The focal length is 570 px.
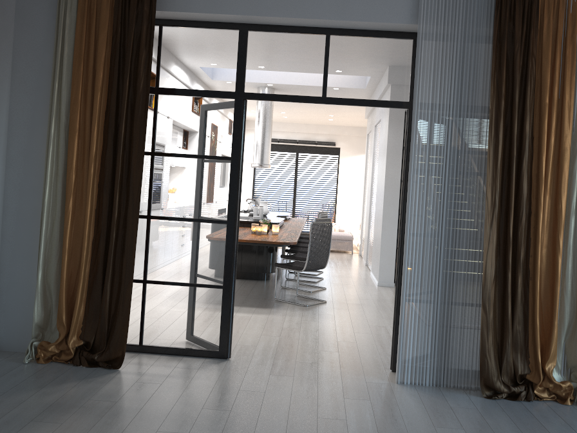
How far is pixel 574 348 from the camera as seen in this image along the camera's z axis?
4174mm

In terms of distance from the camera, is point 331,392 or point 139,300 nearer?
point 331,392

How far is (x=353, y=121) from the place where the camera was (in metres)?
15.7

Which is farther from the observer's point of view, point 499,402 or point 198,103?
point 198,103

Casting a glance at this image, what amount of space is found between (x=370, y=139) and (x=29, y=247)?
8.59 metres

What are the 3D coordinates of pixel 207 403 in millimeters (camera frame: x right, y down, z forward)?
(-520, 1193, 3717)

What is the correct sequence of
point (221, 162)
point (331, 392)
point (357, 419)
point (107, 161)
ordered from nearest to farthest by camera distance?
point (357, 419) < point (331, 392) < point (107, 161) < point (221, 162)

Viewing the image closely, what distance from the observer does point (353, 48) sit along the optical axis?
4493 millimetres

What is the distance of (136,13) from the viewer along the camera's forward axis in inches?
168

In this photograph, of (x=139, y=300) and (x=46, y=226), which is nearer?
(x=46, y=226)

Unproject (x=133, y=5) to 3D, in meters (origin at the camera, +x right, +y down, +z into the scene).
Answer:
(-1.16, -1.58, 4.24)

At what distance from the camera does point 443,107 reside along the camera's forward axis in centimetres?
422

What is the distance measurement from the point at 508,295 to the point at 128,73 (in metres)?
3.23

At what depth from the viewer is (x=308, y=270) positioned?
701 cm

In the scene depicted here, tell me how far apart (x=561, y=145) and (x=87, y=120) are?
3.53m

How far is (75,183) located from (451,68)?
9.71 feet

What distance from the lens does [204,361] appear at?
4.56 metres

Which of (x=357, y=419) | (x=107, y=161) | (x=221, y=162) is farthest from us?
(x=221, y=162)

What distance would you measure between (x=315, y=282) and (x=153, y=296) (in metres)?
4.29

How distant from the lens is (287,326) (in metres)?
5.87

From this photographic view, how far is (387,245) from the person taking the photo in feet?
28.6

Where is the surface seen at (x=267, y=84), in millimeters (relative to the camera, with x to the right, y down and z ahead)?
(-168, -1062, 4542)

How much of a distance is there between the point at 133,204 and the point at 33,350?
1.31 metres
